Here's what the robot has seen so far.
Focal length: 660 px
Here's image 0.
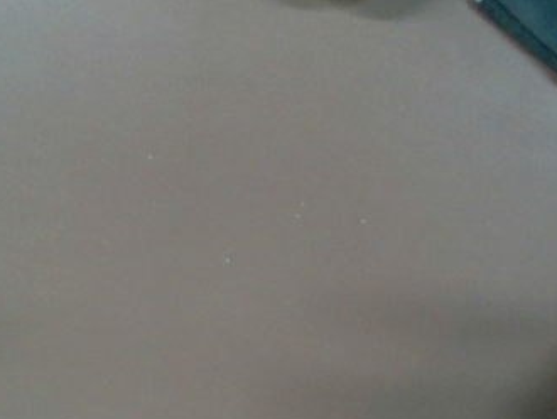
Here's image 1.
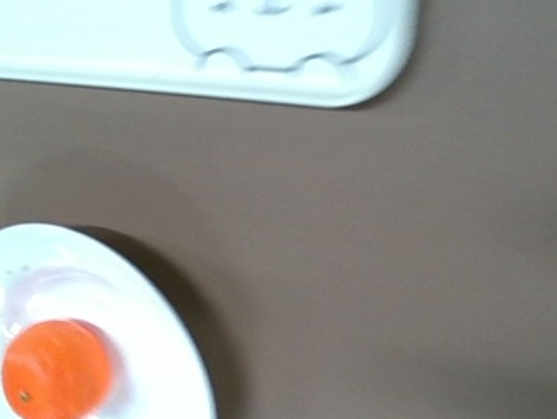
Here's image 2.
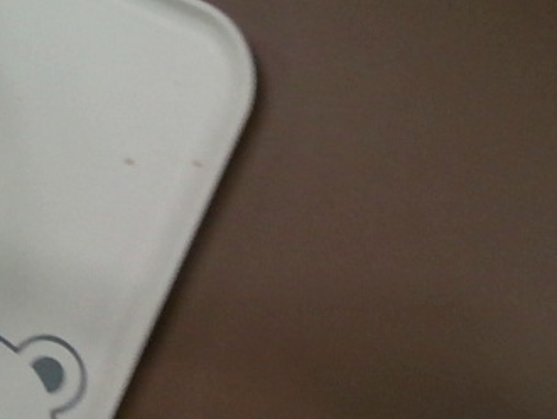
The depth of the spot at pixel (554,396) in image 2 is 273mm.
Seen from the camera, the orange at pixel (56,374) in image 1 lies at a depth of 400mm.
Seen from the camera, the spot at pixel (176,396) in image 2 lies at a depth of 281mm.
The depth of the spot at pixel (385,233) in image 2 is 276mm.
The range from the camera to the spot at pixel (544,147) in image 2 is 273mm.
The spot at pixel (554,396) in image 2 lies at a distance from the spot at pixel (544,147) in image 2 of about 102mm.
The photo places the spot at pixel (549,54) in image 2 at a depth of 272mm.
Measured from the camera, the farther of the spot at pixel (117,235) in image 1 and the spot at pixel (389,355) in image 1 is the spot at pixel (117,235) in image 1.
